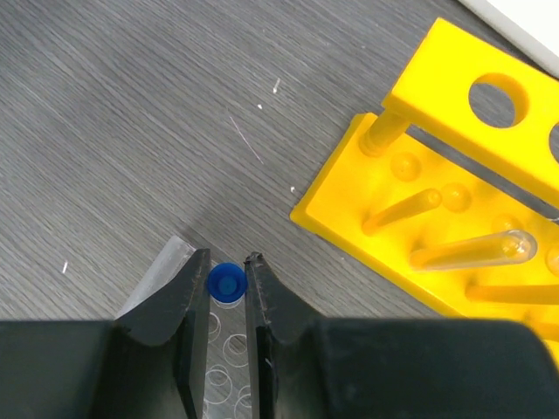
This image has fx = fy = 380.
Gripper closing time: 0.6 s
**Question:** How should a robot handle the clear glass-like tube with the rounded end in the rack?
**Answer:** Grip it gently and lift it straight out along its length so it doesn't crack or knock against the rack.

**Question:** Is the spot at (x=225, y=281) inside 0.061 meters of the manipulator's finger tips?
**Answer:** Yep.

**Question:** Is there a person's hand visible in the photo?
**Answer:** No, there isn't.

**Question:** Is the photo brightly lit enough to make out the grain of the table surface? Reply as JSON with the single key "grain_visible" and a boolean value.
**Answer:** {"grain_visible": true}

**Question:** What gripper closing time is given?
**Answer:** 0.6 s

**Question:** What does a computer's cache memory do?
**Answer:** It keeps frequently used data close to the processor so it can be reached faster.

